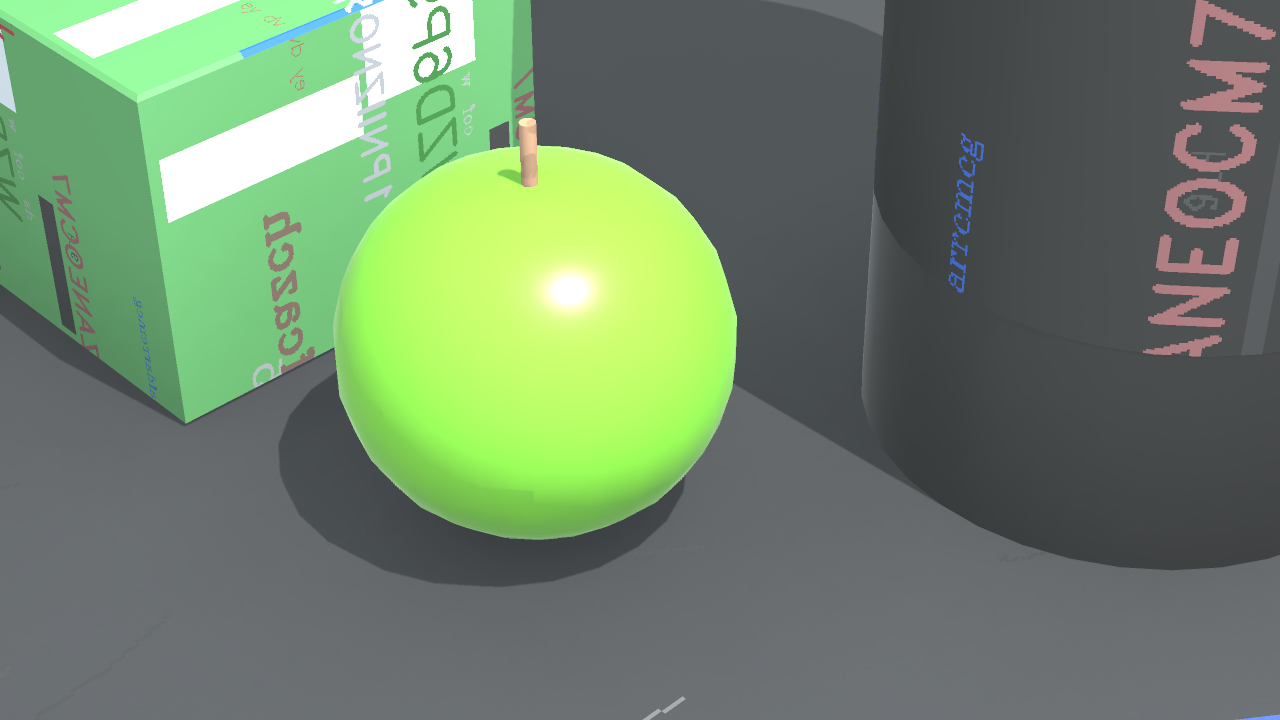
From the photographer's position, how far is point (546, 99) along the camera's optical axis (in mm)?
468

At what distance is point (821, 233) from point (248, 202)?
11.2 cm

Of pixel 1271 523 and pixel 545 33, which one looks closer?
pixel 1271 523

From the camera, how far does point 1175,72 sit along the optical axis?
0.30 metres

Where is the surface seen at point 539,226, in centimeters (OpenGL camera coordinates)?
(-1.4, 1.9, -32.8)

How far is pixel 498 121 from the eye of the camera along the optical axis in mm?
402

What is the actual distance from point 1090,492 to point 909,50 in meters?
0.07

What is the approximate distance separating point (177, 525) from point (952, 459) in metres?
0.12

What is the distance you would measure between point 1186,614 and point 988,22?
0.311 ft

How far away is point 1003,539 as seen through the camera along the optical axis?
357 millimetres

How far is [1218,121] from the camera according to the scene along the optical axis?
1.001ft

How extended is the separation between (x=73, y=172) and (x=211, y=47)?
0.111 ft

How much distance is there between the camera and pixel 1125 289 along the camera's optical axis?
323mm

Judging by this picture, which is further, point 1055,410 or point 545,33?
point 545,33

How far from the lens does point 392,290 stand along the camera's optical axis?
33.0 cm

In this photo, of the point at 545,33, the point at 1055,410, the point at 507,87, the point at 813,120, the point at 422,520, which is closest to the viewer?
the point at 1055,410

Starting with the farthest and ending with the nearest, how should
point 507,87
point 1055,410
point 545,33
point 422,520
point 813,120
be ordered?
point 545,33, point 813,120, point 507,87, point 422,520, point 1055,410

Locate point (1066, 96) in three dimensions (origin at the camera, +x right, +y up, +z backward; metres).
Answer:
(0.057, 0.035, -0.310)

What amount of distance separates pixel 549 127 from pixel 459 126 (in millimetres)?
65

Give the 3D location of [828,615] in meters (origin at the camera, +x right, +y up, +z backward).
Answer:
(0.028, -0.038, -0.343)

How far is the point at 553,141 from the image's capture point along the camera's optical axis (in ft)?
1.49

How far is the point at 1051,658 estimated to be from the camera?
0.34 metres
